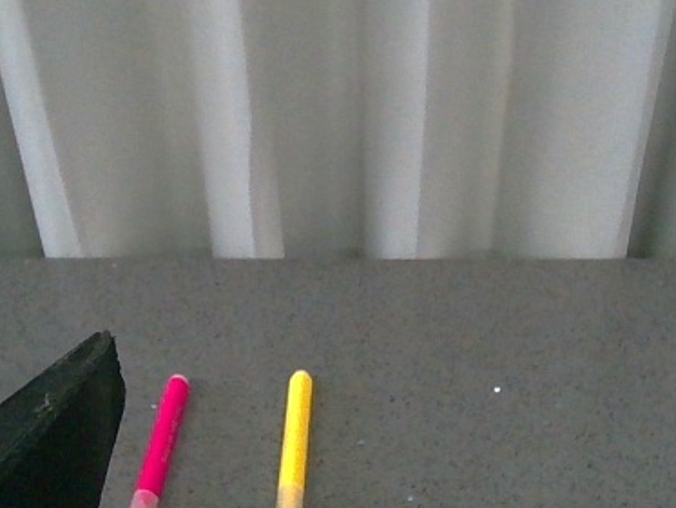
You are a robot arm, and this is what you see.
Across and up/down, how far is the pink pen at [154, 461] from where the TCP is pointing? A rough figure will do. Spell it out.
thirteen centimetres left, then twenty-nine centimetres down
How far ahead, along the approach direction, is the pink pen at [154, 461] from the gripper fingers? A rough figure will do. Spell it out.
twenty-two centimetres
